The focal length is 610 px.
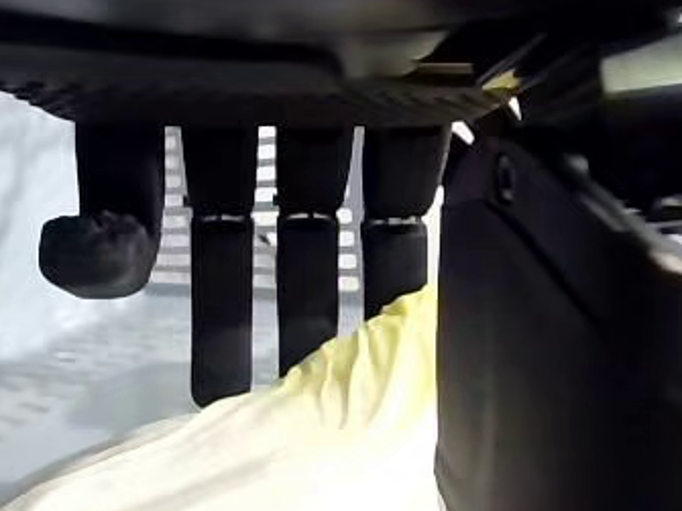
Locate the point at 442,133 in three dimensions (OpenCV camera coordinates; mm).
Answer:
(20, -25, 127)

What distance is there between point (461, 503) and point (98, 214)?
80 mm

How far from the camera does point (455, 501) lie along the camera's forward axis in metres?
0.088

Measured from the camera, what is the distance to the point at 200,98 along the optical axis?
7.3 cm

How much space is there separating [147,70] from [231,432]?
9.6 cm

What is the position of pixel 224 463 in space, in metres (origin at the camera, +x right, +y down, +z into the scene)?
(-0.025, 0.045, 0.131)

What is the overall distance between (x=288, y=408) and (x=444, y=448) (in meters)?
0.053

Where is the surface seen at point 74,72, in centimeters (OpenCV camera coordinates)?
(-2.8, -1.9, 6.0)

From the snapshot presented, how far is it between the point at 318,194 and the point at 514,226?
7.6 cm

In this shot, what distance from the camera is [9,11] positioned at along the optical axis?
0.162ft

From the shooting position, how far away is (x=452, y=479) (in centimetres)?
8.8

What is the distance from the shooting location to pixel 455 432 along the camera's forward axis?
85 millimetres

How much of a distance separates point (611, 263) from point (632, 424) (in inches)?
0.50

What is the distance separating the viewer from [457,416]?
0.276 ft

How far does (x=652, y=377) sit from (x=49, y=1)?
0.057 meters

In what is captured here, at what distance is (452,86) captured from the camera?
0.071 metres

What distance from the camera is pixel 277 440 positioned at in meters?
0.129

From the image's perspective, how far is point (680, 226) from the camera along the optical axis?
53mm
